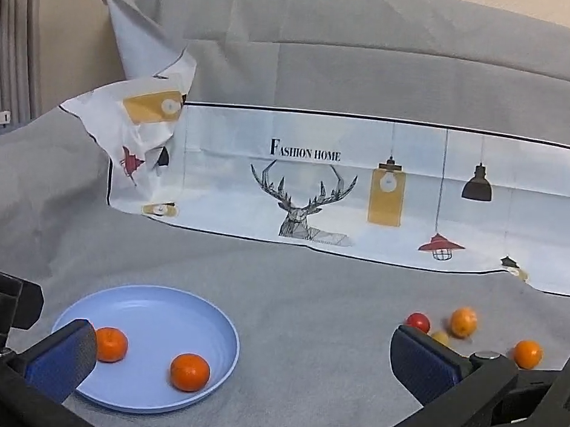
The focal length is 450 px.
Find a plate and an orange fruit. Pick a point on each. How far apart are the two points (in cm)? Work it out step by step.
Plate: pixel (166, 322), depth ≈ 50.2 cm
Orange fruit: pixel (189, 372), depth ≈ 40.5 cm
Difference in the image plane ≈ 4.6 cm
Depth difference = 50.2 − 40.5 = 9.7 cm
Total distance = √(difference in the image plane² + depth difference²) = √(4.6² + 9.7²) = 10.7 cm
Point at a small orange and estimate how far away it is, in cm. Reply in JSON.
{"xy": [112, 342], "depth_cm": 43.0}
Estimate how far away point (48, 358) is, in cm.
10.2
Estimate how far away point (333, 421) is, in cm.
39.0
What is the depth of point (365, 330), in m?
0.524
